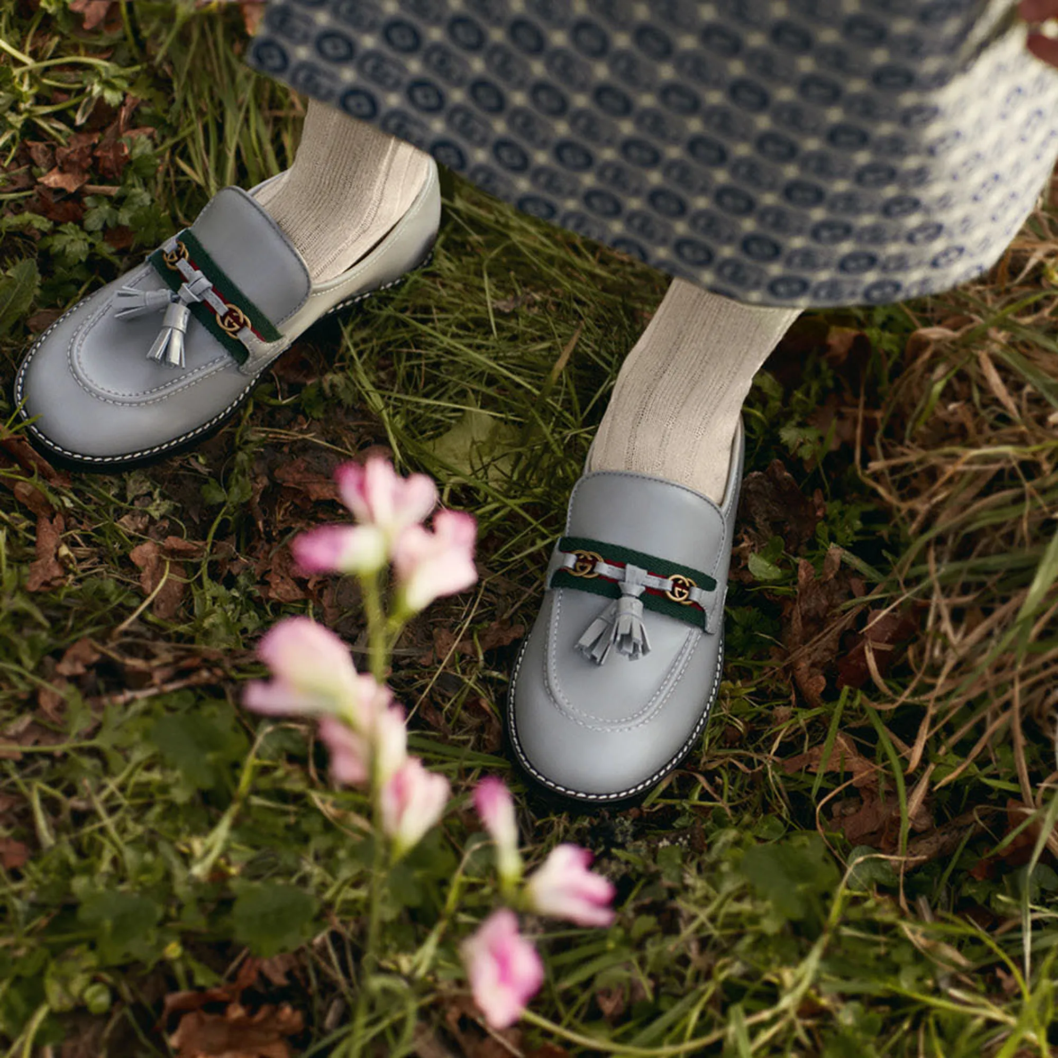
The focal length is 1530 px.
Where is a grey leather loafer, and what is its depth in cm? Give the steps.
Pixel: (192, 332)
Edges: (27, 427), (437, 189)
Size in the image = sqrt((437 - 27)^2 + (427 - 189)^2) = 474 px
Actual size: about 24.0 cm
Distance from the camera = focal length * actual size / size in the image = 1530 * 24.0 / 474 = 77.5 cm
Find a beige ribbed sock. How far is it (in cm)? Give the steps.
Pixel: (686, 387)
Edges: (638, 472), (735, 302)
Size in the image = sqrt((735 - 638)^2 + (472 - 302)^2) = 196 px
Actual size: about 9.6 cm
Distance from the camera = focal length * actual size / size in the image = 1530 * 9.6 / 196 = 74.9 cm
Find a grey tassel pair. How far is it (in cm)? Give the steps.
Pixel: (171, 318)
Edges: (164, 363), (165, 290)
Size in the image = sqrt((165 - 164)^2 + (363 - 290)^2) = 73 px
Actual size: about 3.7 cm
Distance from the camera = focal length * actual size / size in the image = 1530 * 3.7 / 73 = 77.5 cm
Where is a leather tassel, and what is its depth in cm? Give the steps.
Pixel: (619, 623)
Edges: (599, 663), (645, 570)
Size in the image = sqrt((645 - 599)^2 + (663 - 570)^2) = 104 px
Actual size: about 5.0 cm
Distance from the camera = focal length * actual size / size in the image = 1530 * 5.0 / 104 = 73.6 cm
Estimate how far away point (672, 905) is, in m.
0.682
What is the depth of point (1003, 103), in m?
0.586
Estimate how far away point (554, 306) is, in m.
0.917
